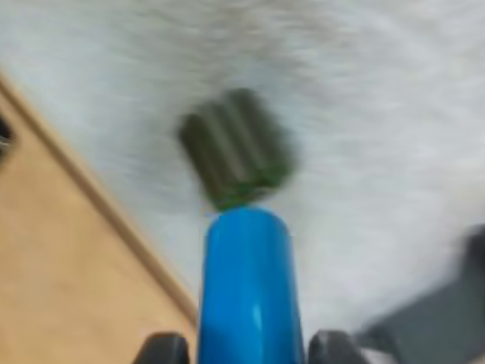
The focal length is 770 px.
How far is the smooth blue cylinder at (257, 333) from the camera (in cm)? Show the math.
Actual span ≈ 1.5 cm
Opposite edges: (199, 333), (300, 333)
Apparent span = 300 - 199 = 101 px
Depth = focal length * actual span / apparent span = 770 * 1.5 / 101 = 11.4 cm
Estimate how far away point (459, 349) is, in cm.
28.7
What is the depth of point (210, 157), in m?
0.325
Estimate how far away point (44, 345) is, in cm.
40.7
